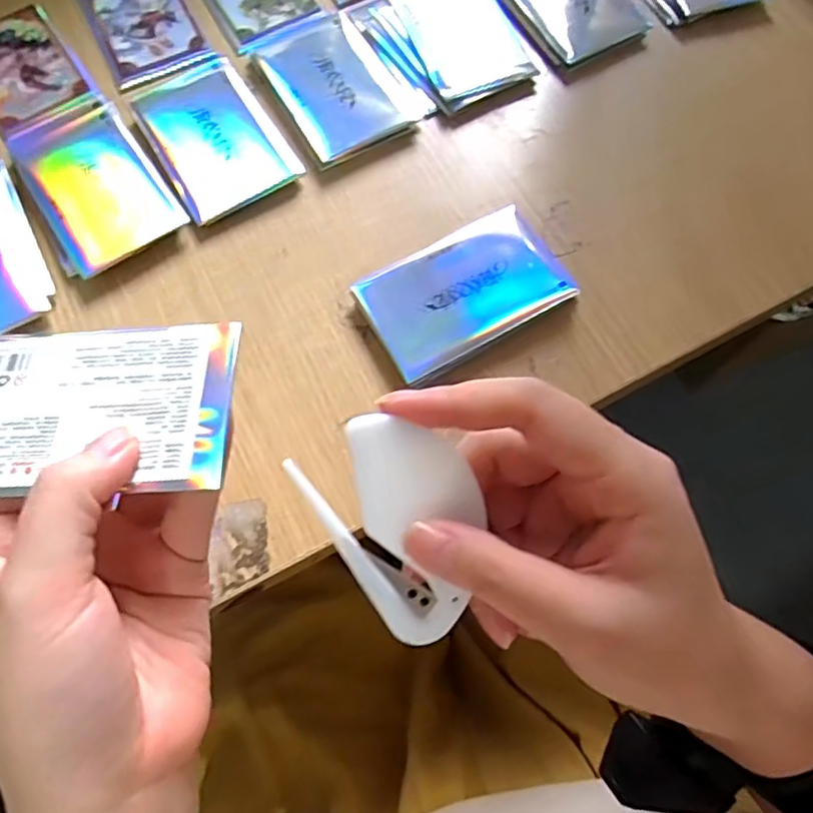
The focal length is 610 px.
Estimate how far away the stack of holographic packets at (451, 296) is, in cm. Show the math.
Opposite edges: (379, 339), (545, 243)
True size ≈ 9.4 cm
Size in the image = √((545 - 379)² + (339 - 243)²) = 192 px
Distance = focal length · true size / size in the image = 610 · 9.4 / 192 = 29.9 cm
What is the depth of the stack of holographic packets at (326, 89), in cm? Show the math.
Opposite edges: (297, 22), (374, 144)
True size ≈ 8.2 cm
Size in the image = √((374 - 297)² + (144 - 22)²) = 144 px
Distance = focal length · true size / size in the image = 610 · 8.2 / 144 = 34.7 cm
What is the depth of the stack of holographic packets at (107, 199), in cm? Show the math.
Opposite edges: (52, 118), (129, 256)
True size ≈ 8.5 cm
Size in the image = √((129 - 52)² + (256 - 118)²) = 158 px
Distance = focal length · true size / size in the image = 610 · 8.5 / 158 = 32.8 cm
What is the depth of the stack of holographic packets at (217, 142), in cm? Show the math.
Opposite edges: (173, 75), (249, 204)
True size ≈ 8.3 cm
Size in the image = √((249 - 173)² + (204 - 75)²) = 150 px
Distance = focal length · true size / size in the image = 610 · 8.3 / 150 = 33.8 cm
